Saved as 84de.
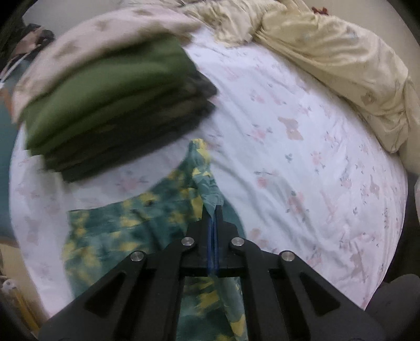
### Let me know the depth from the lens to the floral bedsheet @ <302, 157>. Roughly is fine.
29 centimetres

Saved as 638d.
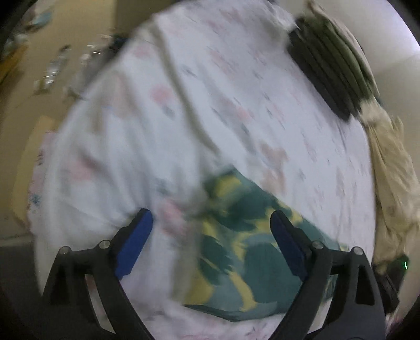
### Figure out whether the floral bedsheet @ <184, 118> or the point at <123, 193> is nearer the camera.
the point at <123, 193>

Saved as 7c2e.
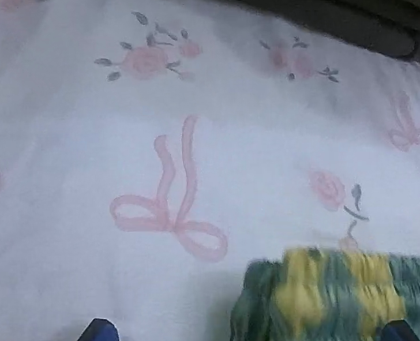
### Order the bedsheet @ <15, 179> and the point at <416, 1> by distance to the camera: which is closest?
the bedsheet @ <15, 179>

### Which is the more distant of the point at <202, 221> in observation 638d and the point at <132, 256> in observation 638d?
the point at <202, 221> in observation 638d

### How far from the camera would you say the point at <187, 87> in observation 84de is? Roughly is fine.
22 centimetres

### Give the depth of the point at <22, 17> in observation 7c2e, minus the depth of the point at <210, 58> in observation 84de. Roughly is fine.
-23 centimetres

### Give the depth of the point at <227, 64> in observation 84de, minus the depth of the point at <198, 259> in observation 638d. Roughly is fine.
26 centimetres

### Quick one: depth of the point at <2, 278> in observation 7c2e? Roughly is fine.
11 centimetres

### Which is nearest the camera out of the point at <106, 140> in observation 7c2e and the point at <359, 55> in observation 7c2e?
the point at <106, 140> in observation 7c2e

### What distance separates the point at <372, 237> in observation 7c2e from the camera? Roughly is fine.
17 centimetres

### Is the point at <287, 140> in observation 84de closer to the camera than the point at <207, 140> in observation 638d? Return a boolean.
false

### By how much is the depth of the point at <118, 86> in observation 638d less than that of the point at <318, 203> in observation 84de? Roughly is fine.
15 centimetres

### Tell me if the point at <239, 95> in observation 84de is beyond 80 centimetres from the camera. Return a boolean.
false

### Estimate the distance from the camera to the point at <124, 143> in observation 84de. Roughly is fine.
22 centimetres

